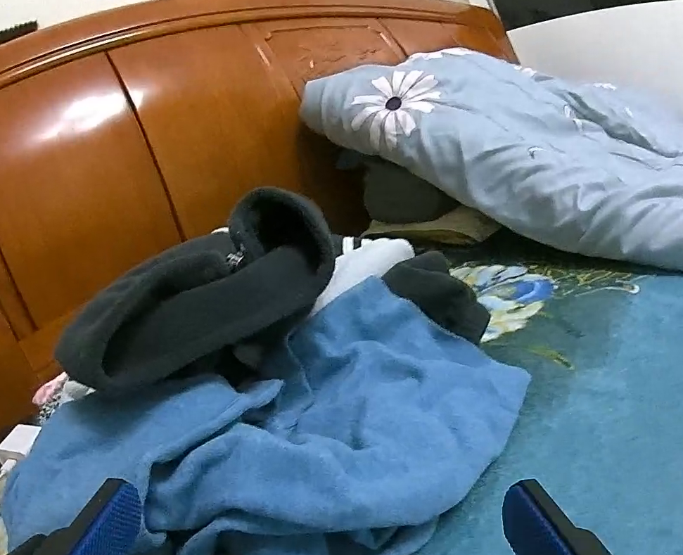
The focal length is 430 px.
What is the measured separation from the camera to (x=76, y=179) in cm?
57.4

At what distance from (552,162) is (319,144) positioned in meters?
0.462

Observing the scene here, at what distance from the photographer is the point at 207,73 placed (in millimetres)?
709

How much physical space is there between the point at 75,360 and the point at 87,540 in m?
0.127

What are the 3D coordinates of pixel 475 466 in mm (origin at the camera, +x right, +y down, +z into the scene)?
(71, 95, 199)

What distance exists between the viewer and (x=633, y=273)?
0.391 metres

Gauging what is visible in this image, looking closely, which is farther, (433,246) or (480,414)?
(433,246)

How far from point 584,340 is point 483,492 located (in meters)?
0.179

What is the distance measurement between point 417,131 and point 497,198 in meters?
0.154

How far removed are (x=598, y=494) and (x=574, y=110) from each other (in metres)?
0.754

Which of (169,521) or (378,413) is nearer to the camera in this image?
(169,521)

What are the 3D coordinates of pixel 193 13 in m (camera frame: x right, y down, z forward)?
(-0.277, -0.542, 0.705)

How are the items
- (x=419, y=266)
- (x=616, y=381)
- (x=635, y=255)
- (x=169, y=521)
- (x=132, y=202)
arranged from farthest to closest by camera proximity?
(x=132, y=202) > (x=635, y=255) > (x=419, y=266) > (x=616, y=381) > (x=169, y=521)

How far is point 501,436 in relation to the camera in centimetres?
22.2

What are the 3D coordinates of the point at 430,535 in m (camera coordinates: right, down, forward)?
(0.046, 0.126, 0.182)

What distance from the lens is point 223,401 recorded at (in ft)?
0.633

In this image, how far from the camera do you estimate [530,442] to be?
0.228m

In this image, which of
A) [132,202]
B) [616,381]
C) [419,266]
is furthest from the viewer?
[132,202]

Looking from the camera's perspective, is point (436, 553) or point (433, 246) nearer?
point (436, 553)

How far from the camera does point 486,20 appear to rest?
1310mm

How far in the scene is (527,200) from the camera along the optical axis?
1.634ft

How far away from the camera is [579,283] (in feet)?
1.345

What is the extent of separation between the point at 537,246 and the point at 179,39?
710 millimetres
